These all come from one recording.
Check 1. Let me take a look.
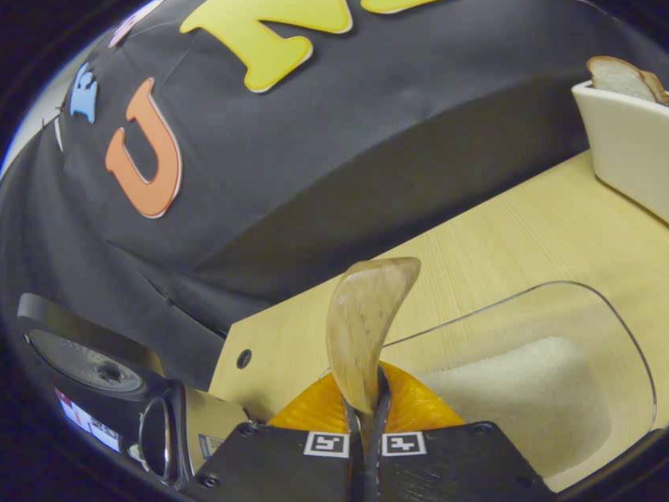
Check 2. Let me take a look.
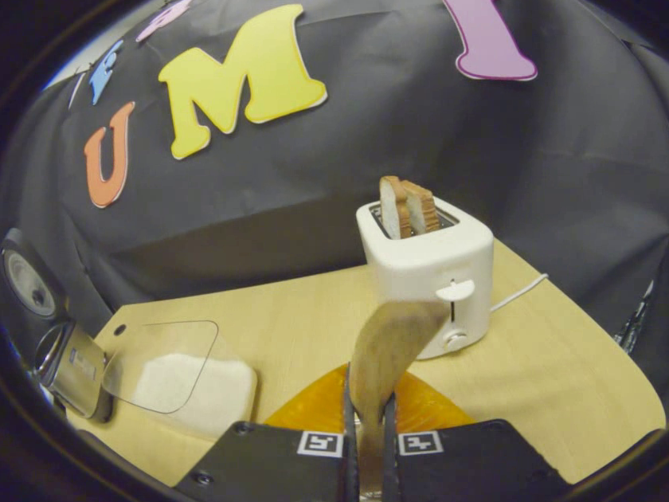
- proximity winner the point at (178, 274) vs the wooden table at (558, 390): wooden table at (558, 390)
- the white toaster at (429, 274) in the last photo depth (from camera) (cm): 21.0
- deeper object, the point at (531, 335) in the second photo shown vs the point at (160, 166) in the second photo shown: point at (160, 166) in the second photo shown
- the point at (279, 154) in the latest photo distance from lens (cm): 40.4
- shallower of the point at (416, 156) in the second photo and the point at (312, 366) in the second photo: point at (312, 366) in the second photo
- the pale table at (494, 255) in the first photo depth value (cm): 27.8
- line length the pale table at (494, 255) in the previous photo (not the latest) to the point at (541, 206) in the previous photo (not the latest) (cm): 11.6
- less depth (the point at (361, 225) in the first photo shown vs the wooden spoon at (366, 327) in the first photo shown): wooden spoon at (366, 327) in the first photo shown
